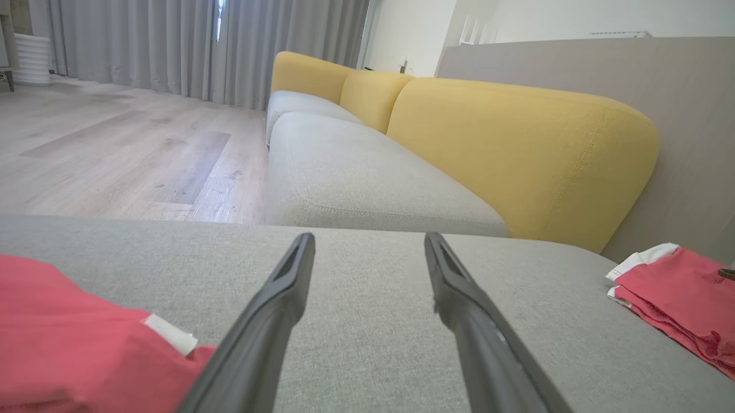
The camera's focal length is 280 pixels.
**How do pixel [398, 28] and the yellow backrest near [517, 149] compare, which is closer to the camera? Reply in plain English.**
Between the yellow backrest near [517, 149] and pixel [398, 28], the nearer to the camera turns out to be the yellow backrest near [517, 149].

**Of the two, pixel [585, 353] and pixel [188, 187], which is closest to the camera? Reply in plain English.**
Out of pixel [585, 353] and pixel [188, 187], closest to the camera is pixel [585, 353].

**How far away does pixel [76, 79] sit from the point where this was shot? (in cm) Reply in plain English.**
The camera is separated from pixel [76, 79] by 252.4 centimeters.

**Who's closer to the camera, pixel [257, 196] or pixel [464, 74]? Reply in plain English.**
In the depth comparison of pixel [257, 196] and pixel [464, 74], the closer one is pixel [257, 196].

